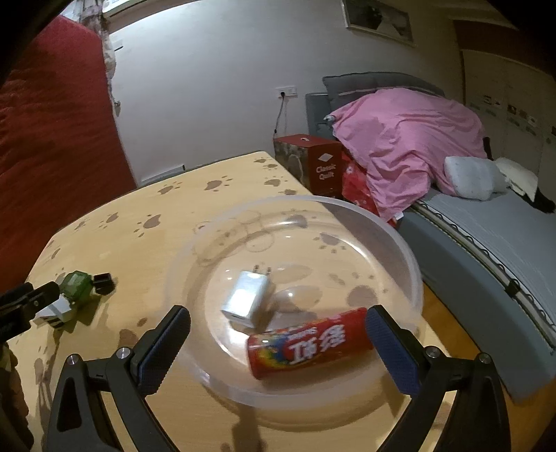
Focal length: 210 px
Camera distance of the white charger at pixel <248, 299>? 16.9cm
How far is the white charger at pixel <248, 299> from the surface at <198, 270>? 9.5cm
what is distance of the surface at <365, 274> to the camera 20.1cm
